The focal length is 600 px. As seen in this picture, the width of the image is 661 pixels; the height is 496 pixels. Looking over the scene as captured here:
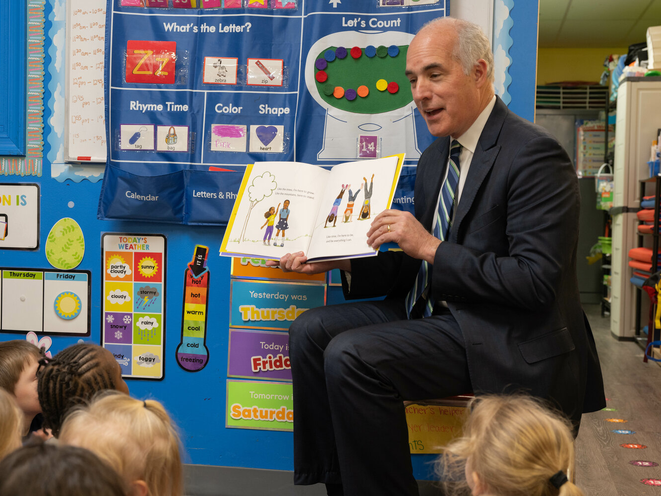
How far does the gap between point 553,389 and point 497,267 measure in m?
0.32

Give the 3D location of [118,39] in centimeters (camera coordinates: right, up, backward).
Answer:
(-76, 74, -214)

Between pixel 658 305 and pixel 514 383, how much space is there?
303 centimetres

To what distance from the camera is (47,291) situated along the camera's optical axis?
90.7 inches

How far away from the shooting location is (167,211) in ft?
7.07

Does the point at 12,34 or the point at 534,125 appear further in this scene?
the point at 12,34

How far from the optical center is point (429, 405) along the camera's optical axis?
203 cm

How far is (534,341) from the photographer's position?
1.46 metres

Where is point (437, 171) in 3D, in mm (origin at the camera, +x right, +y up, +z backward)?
(317, 228, -1802)

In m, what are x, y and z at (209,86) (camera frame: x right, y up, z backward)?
(-0.43, 0.58, -2.15)

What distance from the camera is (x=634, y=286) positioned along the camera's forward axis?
511 cm

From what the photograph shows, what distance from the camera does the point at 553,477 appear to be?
976 mm

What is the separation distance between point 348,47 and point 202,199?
0.74m

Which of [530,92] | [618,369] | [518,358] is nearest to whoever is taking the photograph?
[518,358]

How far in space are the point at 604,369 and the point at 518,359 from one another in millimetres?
3157

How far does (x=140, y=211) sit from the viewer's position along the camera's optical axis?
84.7 inches

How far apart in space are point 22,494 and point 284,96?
166 cm

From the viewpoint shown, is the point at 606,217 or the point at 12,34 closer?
the point at 12,34

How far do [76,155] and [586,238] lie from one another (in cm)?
652

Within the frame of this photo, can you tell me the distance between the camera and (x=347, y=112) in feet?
6.93

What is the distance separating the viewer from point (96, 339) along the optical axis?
229cm

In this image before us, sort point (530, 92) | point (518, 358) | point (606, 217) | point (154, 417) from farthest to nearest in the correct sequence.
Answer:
point (606, 217)
point (530, 92)
point (518, 358)
point (154, 417)

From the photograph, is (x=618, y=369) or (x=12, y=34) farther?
(x=618, y=369)
